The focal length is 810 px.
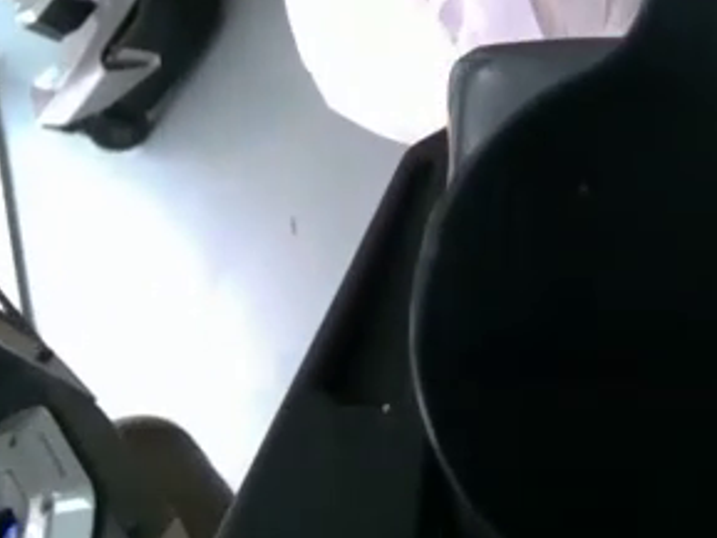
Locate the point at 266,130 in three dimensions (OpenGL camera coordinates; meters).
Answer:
(-0.190, 0.303, -1.789)

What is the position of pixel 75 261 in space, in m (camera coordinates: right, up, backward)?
(-0.728, 0.029, -2.325)

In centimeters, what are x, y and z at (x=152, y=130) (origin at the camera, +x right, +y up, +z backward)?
(-50.7, 35.8, -215.8)

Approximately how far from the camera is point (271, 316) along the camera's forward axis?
65.15 inches

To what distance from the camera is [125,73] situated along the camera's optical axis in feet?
6.608

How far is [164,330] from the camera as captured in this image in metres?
1.931

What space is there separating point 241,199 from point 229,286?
0.616ft

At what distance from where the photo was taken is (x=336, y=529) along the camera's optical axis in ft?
0.251

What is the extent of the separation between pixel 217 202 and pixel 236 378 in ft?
1.351

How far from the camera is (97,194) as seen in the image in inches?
91.03

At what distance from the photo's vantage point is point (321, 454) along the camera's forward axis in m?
0.084

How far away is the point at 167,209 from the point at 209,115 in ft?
0.808

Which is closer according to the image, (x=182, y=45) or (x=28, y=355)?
(x=28, y=355)

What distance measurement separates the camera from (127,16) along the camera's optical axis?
1940 mm

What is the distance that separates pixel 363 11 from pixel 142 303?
1754 mm

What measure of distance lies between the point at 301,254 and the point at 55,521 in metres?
1.157

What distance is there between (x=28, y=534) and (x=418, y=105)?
31.6 centimetres

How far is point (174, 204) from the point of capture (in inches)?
78.82

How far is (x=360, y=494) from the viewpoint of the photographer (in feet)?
0.261
